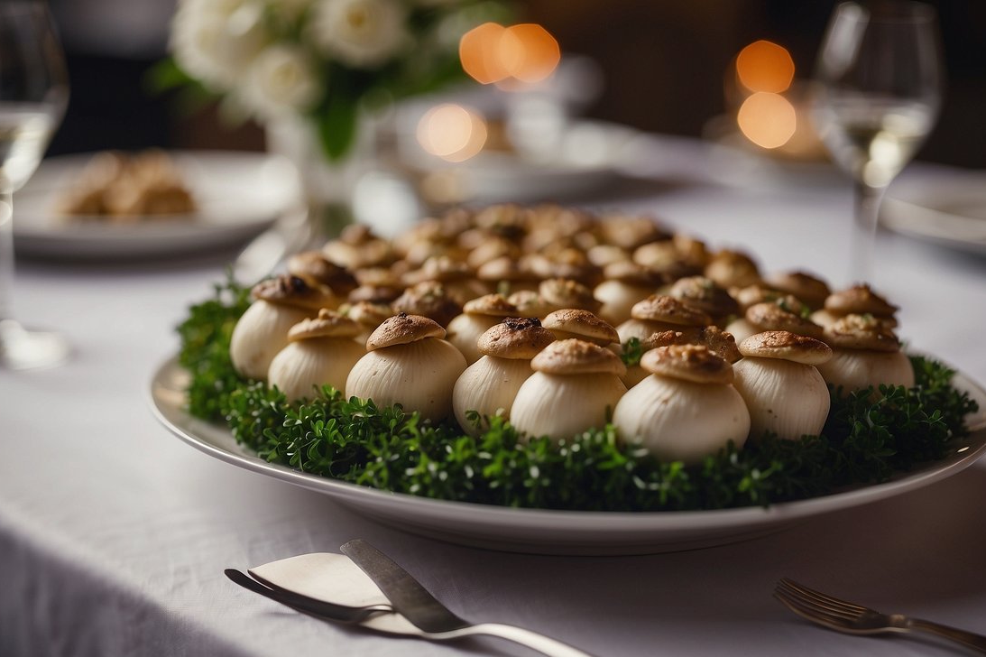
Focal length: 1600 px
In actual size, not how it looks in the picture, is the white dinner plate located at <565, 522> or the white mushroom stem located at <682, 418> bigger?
the white dinner plate
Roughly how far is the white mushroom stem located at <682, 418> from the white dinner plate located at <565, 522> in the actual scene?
6 centimetres
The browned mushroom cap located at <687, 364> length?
3 centimetres
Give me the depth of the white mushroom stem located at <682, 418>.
59 centimetres
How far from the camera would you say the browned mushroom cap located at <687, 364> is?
59 centimetres
